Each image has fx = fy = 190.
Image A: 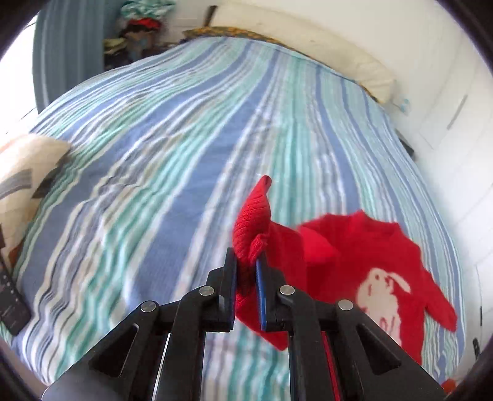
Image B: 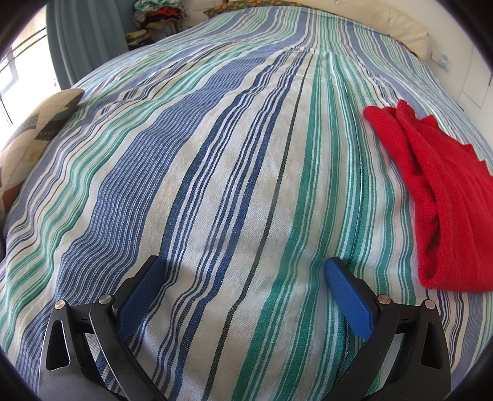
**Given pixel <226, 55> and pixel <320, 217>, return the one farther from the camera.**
pixel <226, 55>

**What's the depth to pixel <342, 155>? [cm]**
12.4

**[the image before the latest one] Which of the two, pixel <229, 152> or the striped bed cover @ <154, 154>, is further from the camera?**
pixel <229, 152>

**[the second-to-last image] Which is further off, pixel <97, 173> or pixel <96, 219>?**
pixel <97, 173>

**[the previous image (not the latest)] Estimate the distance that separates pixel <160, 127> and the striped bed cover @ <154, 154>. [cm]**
9.6

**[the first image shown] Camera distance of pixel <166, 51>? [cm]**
78.4

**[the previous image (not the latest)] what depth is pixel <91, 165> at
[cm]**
26.3

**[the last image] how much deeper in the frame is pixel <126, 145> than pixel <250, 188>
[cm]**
2.8

